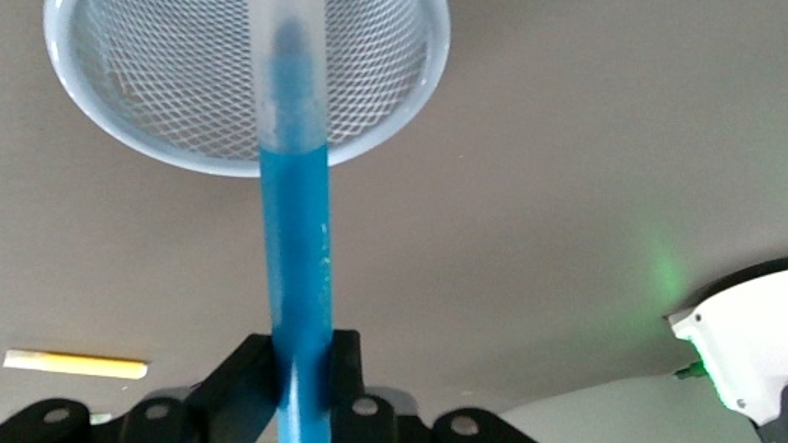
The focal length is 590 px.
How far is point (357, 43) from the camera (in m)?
0.18
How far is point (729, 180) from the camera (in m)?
0.38
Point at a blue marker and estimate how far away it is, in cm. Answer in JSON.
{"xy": [286, 0], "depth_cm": 11.3}
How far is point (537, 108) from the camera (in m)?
0.31
